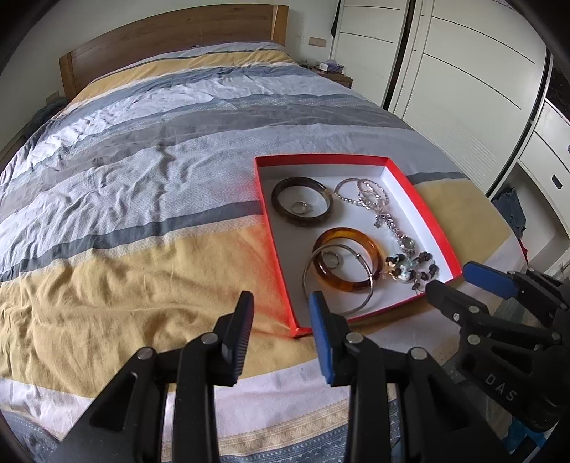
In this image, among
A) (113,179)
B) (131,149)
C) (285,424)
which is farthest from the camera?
(131,149)

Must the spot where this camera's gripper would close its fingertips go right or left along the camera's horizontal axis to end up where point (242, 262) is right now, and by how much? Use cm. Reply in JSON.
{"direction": "left", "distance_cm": 3.9}

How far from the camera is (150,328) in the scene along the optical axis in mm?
157

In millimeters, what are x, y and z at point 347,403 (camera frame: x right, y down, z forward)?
(49, 124, 127)

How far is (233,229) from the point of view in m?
0.23

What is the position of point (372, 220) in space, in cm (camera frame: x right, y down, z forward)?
(11.5, -2.4, 26.2)

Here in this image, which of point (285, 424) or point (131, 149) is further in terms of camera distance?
point (131, 149)

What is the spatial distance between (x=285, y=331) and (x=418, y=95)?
1479 millimetres

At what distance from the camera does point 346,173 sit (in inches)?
11.88

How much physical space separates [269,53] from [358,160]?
1.31 metres

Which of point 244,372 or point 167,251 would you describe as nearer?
point 244,372

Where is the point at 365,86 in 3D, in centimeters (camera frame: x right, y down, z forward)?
(63.9, -118.6, 129.1)

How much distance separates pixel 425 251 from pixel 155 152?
1.439 feet

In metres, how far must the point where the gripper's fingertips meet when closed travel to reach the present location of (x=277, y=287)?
0.07

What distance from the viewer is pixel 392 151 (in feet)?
1.23

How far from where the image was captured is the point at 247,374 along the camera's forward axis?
0.489ft

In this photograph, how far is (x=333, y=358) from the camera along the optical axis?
0.07 metres

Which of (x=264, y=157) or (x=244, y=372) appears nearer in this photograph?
(x=244, y=372)

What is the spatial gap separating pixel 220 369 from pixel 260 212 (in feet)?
0.66

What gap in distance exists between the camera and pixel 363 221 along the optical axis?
0.852ft

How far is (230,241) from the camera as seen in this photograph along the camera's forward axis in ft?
0.73

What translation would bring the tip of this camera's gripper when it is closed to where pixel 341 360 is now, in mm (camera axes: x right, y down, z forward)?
(22, 9, -61)

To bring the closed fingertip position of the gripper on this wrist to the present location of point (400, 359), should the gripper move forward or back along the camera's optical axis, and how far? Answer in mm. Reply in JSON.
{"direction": "back", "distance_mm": 66}

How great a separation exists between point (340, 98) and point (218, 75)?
0.54 meters

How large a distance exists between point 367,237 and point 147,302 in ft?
0.79

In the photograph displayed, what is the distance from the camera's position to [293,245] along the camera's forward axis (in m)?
0.23

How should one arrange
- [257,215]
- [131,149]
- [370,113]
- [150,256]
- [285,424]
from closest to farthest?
1. [285,424]
2. [150,256]
3. [257,215]
4. [131,149]
5. [370,113]
